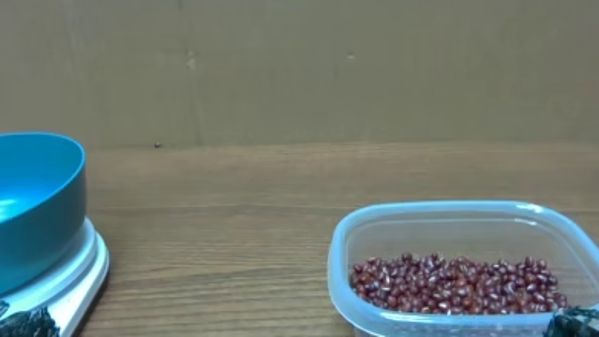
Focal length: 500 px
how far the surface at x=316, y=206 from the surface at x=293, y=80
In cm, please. Approx. 17.9 centimetres
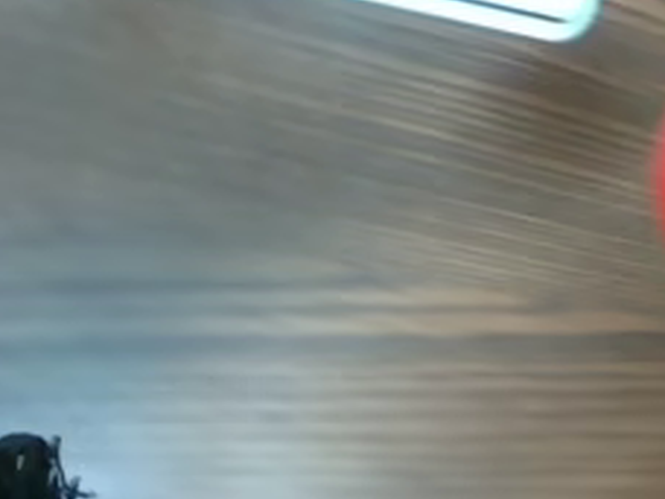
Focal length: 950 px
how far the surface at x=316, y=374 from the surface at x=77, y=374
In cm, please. Approx. 8.2 centimetres
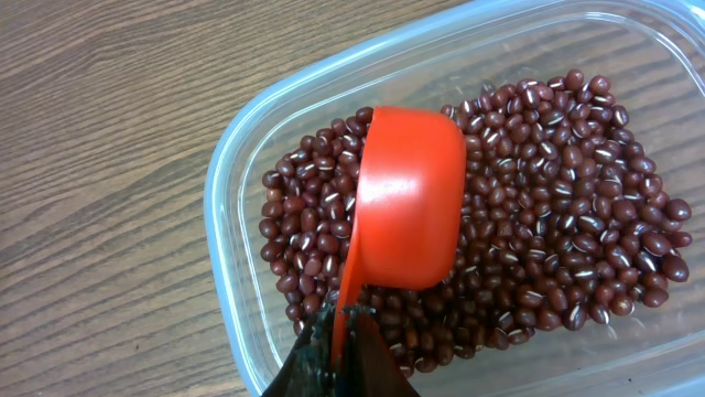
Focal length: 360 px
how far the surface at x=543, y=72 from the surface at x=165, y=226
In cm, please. Approx. 21.1 centimetres
